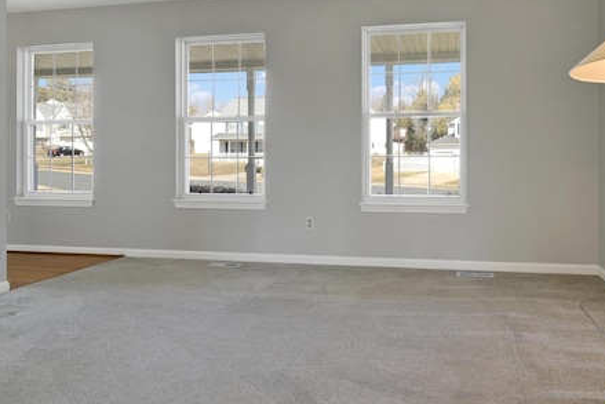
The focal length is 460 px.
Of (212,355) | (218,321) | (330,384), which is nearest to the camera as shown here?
(330,384)

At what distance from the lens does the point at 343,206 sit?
4.41 metres

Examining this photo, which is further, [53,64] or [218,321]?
[53,64]

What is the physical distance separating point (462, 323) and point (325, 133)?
2255mm

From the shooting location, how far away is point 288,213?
15.0ft

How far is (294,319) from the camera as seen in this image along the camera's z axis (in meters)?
3.01

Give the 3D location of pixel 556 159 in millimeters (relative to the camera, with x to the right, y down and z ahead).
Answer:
(2253, -377, 3841)

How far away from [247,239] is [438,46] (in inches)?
105

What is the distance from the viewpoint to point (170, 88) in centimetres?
484

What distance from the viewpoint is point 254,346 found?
2.58 m

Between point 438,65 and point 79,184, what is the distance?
404cm

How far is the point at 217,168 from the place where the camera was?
4928 millimetres

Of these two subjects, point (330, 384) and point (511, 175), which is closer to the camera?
point (330, 384)

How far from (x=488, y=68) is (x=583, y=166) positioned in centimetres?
120

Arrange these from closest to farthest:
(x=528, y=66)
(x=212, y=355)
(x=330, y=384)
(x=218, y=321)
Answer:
(x=330, y=384)
(x=212, y=355)
(x=218, y=321)
(x=528, y=66)

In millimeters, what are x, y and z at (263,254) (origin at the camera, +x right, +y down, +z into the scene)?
(-370, 514, 4694)

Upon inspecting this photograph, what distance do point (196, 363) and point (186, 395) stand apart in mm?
326

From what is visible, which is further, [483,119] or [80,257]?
[80,257]

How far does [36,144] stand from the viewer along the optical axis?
5.48 m

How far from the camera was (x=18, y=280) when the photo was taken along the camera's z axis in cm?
423

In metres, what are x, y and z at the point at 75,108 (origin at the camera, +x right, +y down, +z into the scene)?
(-2.48, -1.05, 5.27)

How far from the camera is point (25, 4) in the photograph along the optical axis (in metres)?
5.00

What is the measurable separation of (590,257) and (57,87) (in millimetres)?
5729
